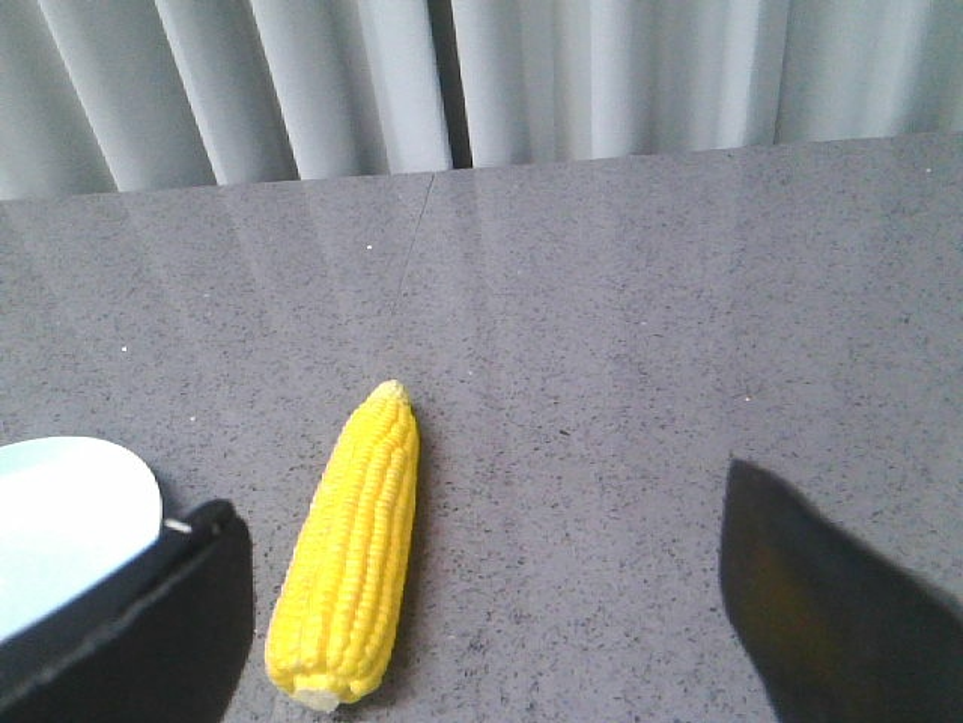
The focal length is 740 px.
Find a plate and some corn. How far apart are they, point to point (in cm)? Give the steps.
Plate: pixel (60, 506), depth ~ 41.3 cm
Corn: pixel (351, 550), depth ~ 31.6 cm
Offset in the image plane ~ 17.6 cm
Depth offset = 41.3 - 31.6 = 9.7 cm
Total distance = sqrt(offset in the image plane**2 + depth offset**2) = sqrt(17.6**2 + 9.7**2) = 20.1 cm
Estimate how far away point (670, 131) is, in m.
0.695
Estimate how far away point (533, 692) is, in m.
0.305
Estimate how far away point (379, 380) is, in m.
0.474
